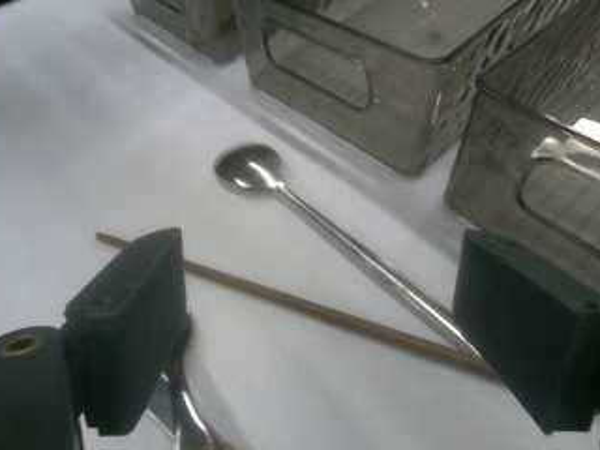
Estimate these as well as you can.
Input: What's the camera's distance to the spoon at 248,167?
A: 10.0 inches
B: 21.8 inches
C: 4.6 inches
Output: A: 10.0 inches
Input: Compute the depth of point 299,175 in camera coordinates.
A: 6.9 inches
B: 9.8 inches
Output: B: 9.8 inches
Input: Work out how far point 42,308 is from the camera's viewpoint.
A: 17.8 inches
B: 8.2 inches
Output: B: 8.2 inches
Input: the depth at point 552,51?
A: 8.0 inches
B: 16.4 inches
C: 33.6 inches
Output: A: 8.0 inches
Input: How far away from the viewer does point 432,184 sit?
A: 2.6 inches
B: 4.9 inches
C: 1.4 inches
D: 9.3 inches
Output: D: 9.3 inches
Input: Please tell me the depth of point 175,19 as seen from the camera.
A: 26.2 inches
B: 53.0 inches
C: 13.0 inches
D: 107.2 inches
Output: C: 13.0 inches
Input: Of point 299,299 and point 92,38, which lies nearer to the camera?
A: point 299,299
B: point 92,38
Output: A: point 299,299
